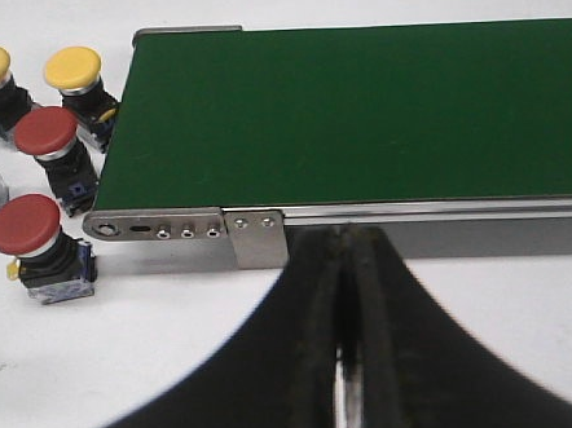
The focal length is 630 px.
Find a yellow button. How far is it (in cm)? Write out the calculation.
Pixel: (73, 69)
Edge pixels: (45, 67), (100, 67)
Size in the image = 100 - 45 = 55 px
True size ≈ 3.6 cm
Depth = focal length · true size / size in the image = 630 · 3.6 / 55 = 41.2 cm
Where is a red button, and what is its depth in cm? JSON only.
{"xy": [27, 221], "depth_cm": 35.7}
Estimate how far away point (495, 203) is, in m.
0.364
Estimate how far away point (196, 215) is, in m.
0.363
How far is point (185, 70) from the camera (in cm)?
43.7
